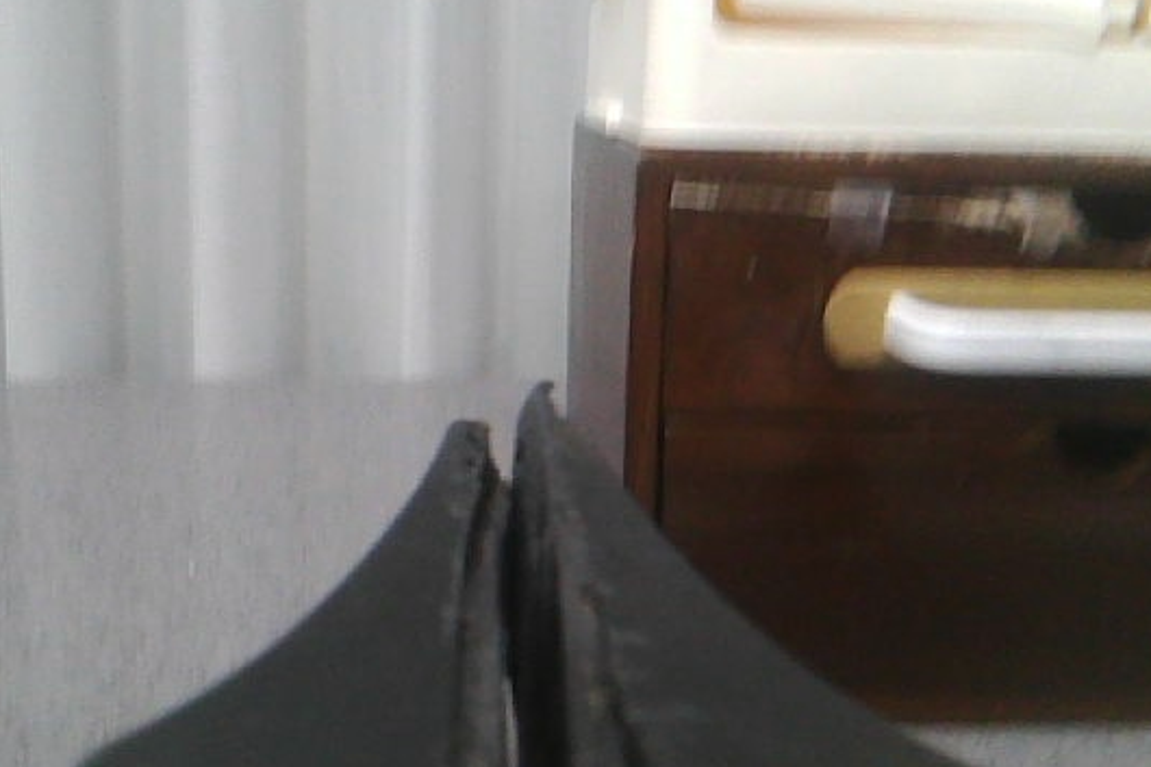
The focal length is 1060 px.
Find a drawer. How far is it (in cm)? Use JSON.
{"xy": [965, 563], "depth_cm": 38.9}
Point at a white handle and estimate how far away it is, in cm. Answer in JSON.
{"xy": [950, 340], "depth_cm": 34.4}
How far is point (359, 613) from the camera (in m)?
0.079
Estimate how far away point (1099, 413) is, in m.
0.380
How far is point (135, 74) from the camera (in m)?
0.774
